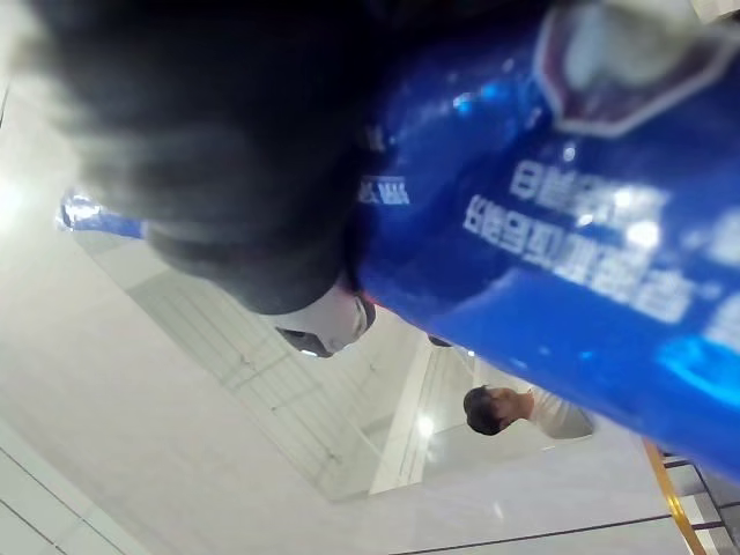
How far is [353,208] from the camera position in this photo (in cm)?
8.5

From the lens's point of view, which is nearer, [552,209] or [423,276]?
[552,209]

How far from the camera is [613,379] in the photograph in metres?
0.06

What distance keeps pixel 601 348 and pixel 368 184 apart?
5.7 cm

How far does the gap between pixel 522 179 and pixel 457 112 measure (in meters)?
0.02

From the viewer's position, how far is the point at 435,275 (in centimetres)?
8.0

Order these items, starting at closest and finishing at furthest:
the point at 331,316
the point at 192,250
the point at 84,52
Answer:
the point at 84,52 < the point at 192,250 < the point at 331,316

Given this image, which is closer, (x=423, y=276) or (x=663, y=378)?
(x=663, y=378)

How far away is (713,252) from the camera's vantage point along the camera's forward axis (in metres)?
0.05

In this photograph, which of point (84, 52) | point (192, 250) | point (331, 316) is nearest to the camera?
point (84, 52)

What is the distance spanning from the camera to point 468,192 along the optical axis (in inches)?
2.65

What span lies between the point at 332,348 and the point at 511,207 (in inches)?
2.53

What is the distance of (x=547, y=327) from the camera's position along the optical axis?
67 mm

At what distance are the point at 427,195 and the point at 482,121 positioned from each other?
17 millimetres

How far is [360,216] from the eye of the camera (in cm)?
8.6

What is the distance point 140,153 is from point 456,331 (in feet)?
0.24

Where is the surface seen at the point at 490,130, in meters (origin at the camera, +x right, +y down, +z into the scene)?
(0.023, -0.028, 0.061)

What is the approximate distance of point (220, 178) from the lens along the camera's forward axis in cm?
5.9

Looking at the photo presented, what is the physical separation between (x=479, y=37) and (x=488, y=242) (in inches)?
1.38

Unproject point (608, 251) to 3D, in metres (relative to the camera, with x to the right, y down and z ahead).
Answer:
(0.040, -0.006, 0.056)

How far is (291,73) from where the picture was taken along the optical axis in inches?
2.19

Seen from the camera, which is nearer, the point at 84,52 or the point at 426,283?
the point at 84,52

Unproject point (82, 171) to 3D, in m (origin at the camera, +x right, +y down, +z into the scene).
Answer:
(-0.052, -0.022, 0.065)
